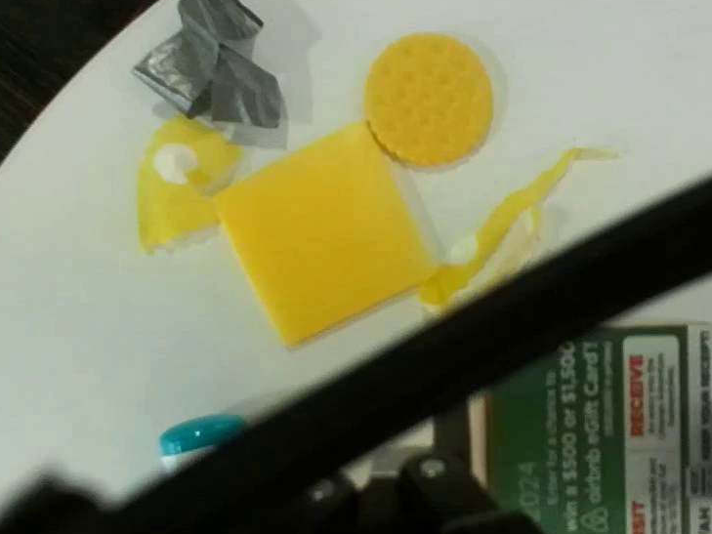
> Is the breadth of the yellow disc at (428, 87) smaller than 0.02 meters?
no
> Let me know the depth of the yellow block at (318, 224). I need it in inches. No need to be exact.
11 inches
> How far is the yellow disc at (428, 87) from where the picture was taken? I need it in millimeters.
264 millimeters
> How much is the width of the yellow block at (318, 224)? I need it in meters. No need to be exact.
0.06 meters
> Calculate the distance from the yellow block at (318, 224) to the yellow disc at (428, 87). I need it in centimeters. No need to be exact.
6 centimeters
